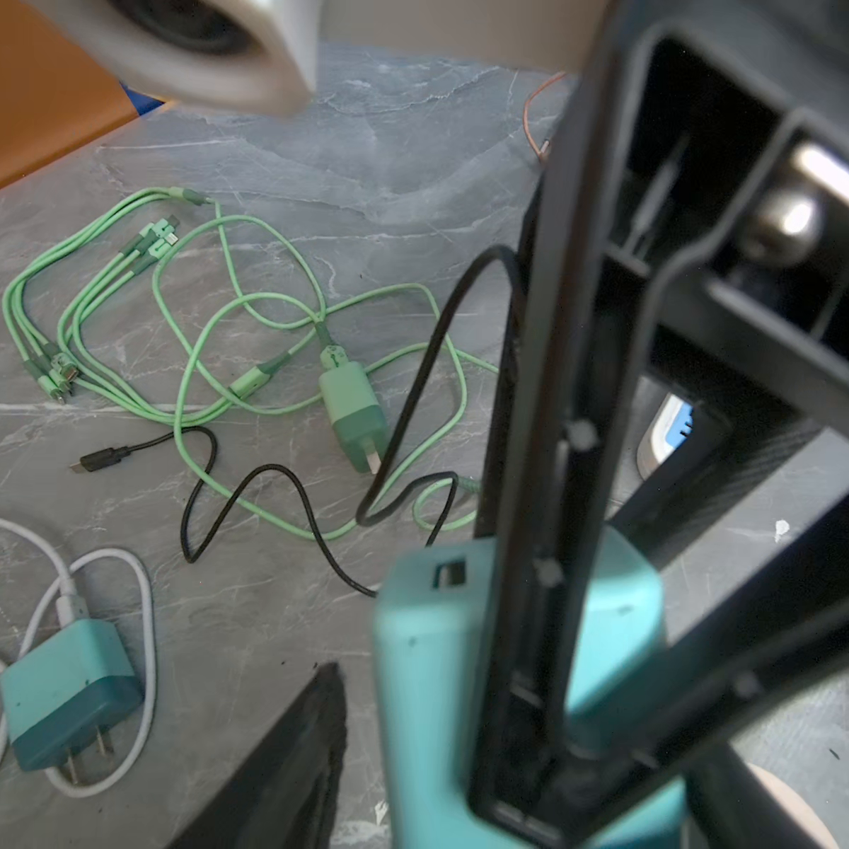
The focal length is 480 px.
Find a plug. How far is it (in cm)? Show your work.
Position in the image: (68, 688)
Opposite edges: (31, 650), (97, 737)
Span in the image = √((97 - 31)² + (737 - 650)²) = 109 px
Physical span ≈ 4.9 cm
Distance = focal length × physical span / span in the image = 480 × 4.9 / 109 = 21.6 cm
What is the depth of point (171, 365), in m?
0.32
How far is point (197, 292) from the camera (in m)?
0.34
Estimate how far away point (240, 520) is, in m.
0.27
